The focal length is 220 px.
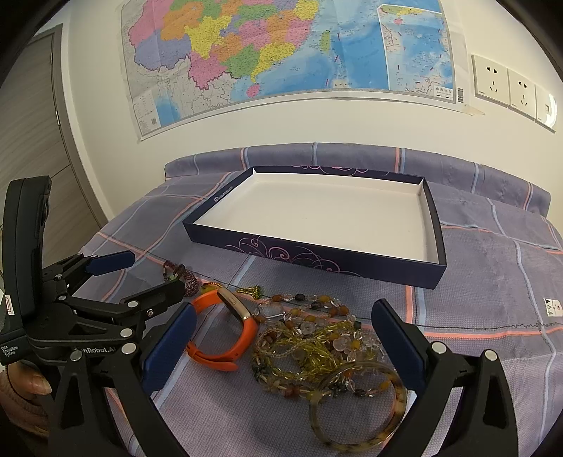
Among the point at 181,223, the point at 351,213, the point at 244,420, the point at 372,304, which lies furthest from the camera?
the point at 181,223

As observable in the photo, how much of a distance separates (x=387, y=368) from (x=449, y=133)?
0.407 metres

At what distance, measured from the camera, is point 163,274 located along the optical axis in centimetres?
22.8

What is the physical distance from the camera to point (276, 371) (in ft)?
0.425

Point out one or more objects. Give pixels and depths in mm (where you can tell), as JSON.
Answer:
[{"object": "orange wristband", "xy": [242, 337], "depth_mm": 142}, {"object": "shallow navy box", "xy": [309, 255], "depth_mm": 195}, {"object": "large map", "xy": [282, 52]}, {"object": "tortoiseshell bangle", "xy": [358, 436]}]

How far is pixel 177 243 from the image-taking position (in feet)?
0.906

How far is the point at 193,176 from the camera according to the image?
0.479 metres

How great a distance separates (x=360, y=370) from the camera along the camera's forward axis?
0.116 meters

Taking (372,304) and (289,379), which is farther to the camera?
(372,304)

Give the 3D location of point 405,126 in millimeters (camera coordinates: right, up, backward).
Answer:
(226, 217, -309)

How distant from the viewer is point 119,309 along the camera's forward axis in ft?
0.305

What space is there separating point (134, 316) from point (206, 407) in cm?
8.2

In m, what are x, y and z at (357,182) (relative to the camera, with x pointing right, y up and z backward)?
(0.115, 0.094, -0.309)

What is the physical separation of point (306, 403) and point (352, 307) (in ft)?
0.280

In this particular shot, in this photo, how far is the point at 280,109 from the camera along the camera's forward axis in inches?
15.19

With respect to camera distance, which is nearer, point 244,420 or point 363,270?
point 244,420

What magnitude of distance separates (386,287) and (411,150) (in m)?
0.299

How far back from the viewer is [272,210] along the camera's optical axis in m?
0.297
